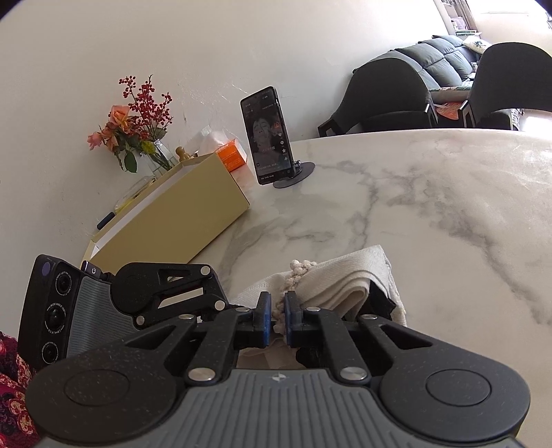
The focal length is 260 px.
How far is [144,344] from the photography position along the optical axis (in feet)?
0.230

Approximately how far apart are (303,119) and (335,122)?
0.515 feet

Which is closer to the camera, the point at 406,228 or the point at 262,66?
the point at 406,228

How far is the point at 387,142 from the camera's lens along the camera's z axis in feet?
1.317

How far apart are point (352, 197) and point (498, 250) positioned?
20.1 cm

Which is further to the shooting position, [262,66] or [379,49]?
[379,49]

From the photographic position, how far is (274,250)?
1.056 feet

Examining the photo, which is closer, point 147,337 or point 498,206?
point 147,337

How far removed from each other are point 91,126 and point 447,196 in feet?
3.003

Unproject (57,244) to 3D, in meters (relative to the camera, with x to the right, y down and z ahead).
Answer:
(-0.717, 0.021, 0.611)

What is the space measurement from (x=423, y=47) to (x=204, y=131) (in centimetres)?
188.4

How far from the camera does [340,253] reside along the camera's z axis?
259 millimetres

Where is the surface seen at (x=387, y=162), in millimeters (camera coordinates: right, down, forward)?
(165, -114, 352)

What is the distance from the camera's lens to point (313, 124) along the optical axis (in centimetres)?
109.4

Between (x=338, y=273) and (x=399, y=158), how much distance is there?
289 mm

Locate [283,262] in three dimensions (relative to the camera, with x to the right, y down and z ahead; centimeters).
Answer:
(0.7, 2.8, 29.3)

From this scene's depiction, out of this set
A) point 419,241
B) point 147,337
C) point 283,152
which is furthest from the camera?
point 283,152

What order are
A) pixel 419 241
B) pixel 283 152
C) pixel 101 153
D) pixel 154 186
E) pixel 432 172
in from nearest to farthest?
pixel 419 241 < pixel 432 172 < pixel 283 152 < pixel 154 186 < pixel 101 153

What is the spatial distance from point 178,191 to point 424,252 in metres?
0.336

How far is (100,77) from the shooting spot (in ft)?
1.870

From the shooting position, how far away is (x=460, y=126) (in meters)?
0.618

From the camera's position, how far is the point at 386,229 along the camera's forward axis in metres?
0.250

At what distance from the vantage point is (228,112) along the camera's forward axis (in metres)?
0.866
